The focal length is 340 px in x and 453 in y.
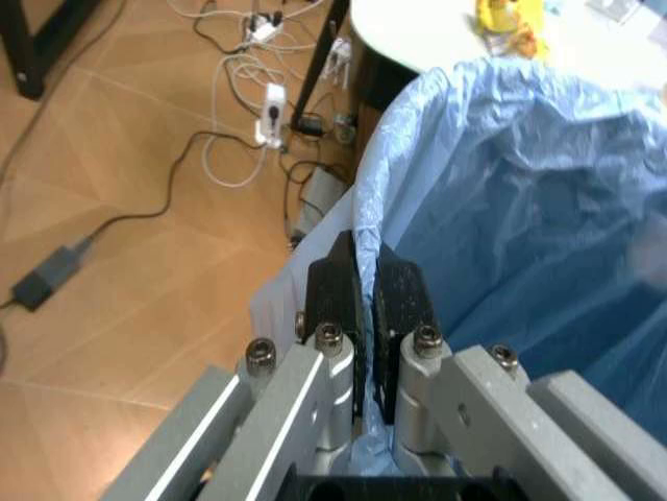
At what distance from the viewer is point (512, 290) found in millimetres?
221

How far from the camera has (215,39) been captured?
56.39 inches

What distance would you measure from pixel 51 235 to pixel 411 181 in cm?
102.1

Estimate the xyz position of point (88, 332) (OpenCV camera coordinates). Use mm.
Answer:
(-575, 143, 781)

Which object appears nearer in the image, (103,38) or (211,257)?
(211,257)

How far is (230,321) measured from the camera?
91.5 centimetres

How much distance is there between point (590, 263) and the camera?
195 millimetres

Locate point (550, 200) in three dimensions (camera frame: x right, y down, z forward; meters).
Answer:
(0.122, -0.021, 0.186)

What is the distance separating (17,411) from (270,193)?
759 millimetres

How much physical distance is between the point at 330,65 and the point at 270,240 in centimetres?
86.5

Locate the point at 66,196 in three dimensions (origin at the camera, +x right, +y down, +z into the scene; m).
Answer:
(-0.725, -0.111, 0.904)

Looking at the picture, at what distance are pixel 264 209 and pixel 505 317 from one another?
0.973m

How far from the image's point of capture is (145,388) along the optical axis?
773mm

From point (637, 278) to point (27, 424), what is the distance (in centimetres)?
95.8

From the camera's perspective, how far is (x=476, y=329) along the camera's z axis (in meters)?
0.240

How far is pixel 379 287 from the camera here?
0.310 feet

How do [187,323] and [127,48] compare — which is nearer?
[187,323]

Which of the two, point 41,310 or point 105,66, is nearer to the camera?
point 41,310

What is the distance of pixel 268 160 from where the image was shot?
1.231m

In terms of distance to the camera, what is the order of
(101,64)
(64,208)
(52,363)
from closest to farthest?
(52,363), (64,208), (101,64)

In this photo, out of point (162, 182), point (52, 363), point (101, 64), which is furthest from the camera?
point (101, 64)

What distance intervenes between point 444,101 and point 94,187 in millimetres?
1087

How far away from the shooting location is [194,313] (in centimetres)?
88.9
